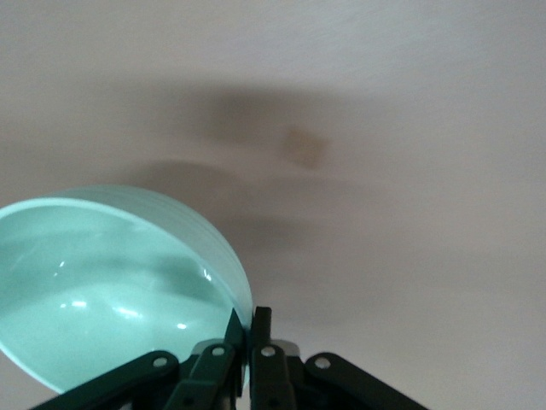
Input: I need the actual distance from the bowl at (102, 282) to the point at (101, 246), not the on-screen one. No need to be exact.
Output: approx. 0.02 meters
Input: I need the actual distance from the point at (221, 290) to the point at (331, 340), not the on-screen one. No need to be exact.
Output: approx. 0.15 meters
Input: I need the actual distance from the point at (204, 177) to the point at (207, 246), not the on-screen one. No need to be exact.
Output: approx. 0.11 meters
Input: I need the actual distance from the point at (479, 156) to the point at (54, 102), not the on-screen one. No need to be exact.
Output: approx. 0.29 meters
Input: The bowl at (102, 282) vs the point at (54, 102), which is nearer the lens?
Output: the bowl at (102, 282)
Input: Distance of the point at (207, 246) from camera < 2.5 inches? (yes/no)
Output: no
